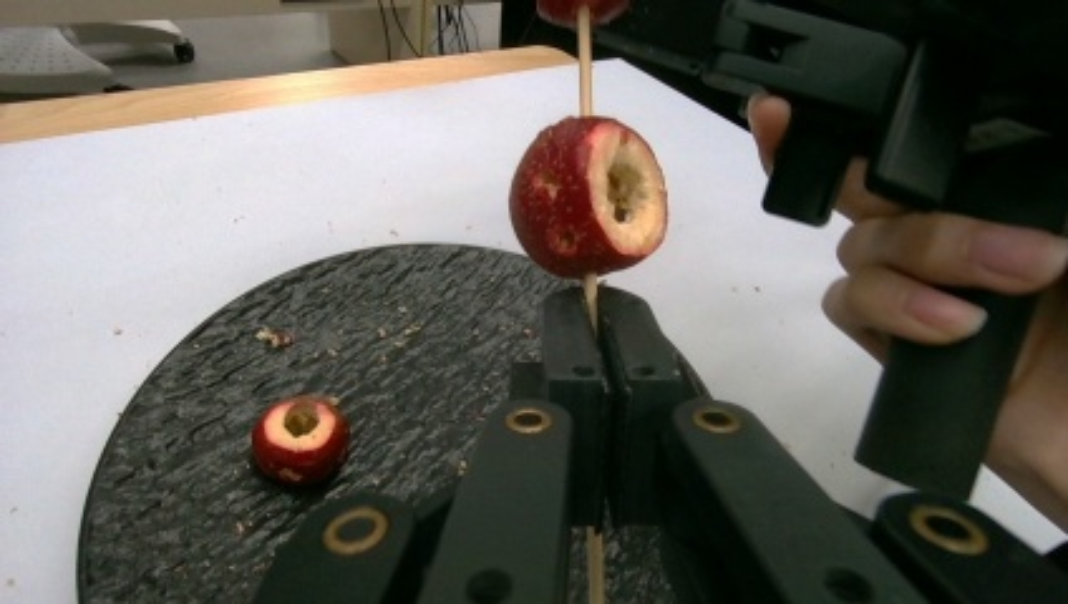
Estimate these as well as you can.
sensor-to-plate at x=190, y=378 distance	18.9 centimeters.
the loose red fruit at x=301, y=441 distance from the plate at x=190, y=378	5.3 centimeters.
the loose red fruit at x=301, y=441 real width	2.9 centimeters.
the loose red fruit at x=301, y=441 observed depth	17.1 centimeters.
